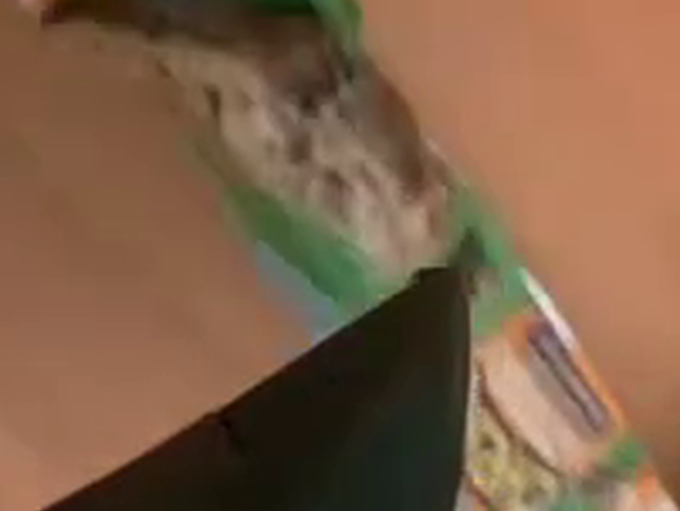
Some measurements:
The nearer to the camera, of the point at (5,89) and the point at (397,448), is the point at (397,448).
As far as I can tell, the point at (221,235) is 17 cm from the camera.
In this image, the depth of the point at (21,147) is roughly 16 cm.
